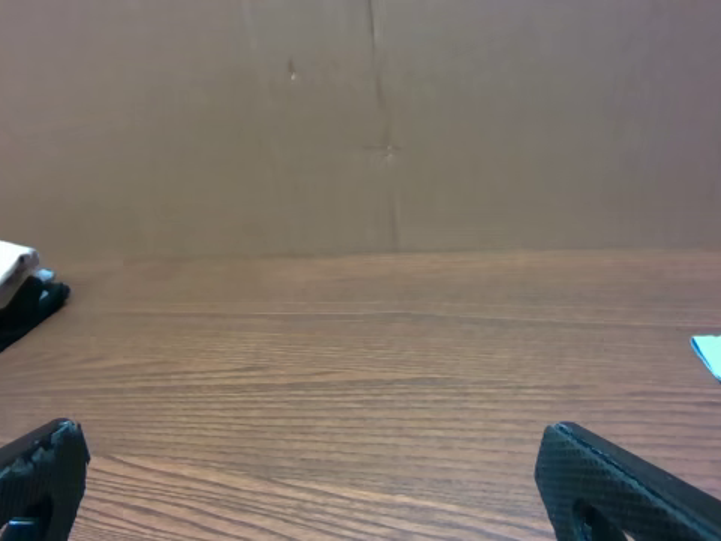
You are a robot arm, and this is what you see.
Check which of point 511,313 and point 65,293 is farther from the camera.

Point 65,293 is deeper.

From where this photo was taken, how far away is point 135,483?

About 13.2 inches.

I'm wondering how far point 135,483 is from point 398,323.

10.7 inches

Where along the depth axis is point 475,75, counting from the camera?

About 21.0 inches.

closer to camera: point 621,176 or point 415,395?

Point 415,395, I think.

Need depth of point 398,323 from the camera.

About 19.4 inches.

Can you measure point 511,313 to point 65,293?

Roughly 22.3 inches.

